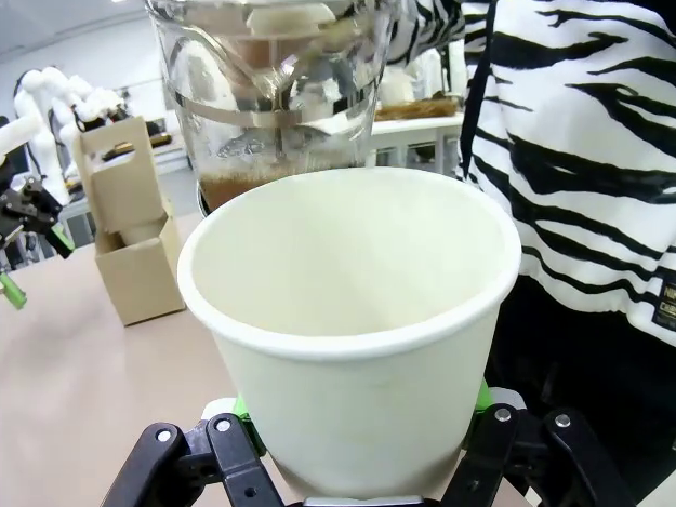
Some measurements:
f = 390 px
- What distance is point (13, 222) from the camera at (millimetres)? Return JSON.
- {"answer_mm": 318}
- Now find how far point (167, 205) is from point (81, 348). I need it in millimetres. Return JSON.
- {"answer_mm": 217}
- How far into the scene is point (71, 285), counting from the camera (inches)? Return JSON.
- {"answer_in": 20.9}
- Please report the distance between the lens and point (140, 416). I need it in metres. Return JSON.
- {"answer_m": 0.288}
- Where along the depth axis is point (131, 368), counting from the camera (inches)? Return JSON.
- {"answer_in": 13.7}
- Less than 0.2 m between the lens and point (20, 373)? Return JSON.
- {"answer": false}
